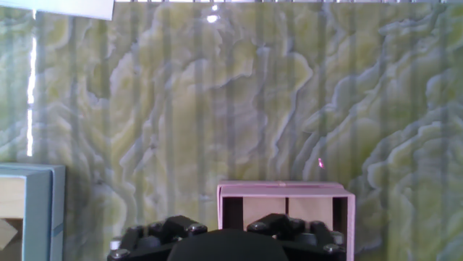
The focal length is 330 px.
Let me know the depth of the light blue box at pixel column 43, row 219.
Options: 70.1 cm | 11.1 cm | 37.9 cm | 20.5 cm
37.9 cm
